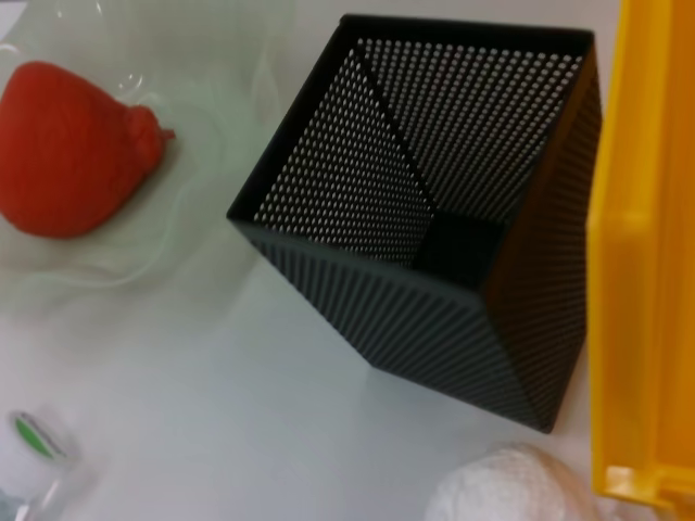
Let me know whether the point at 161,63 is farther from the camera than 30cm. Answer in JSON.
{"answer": true}
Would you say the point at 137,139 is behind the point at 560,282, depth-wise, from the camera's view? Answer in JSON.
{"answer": true}
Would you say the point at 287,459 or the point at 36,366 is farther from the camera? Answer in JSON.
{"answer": "point at 36,366"}
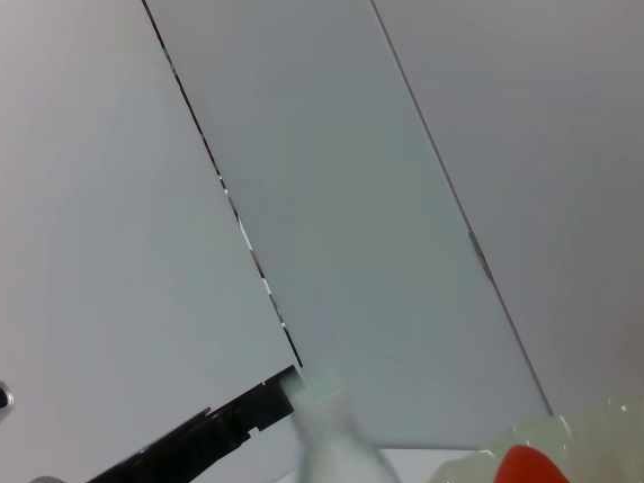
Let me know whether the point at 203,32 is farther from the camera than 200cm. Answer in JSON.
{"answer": false}
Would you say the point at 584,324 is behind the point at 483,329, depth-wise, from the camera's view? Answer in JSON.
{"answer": false}
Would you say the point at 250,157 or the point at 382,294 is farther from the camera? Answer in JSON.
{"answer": "point at 250,157"}
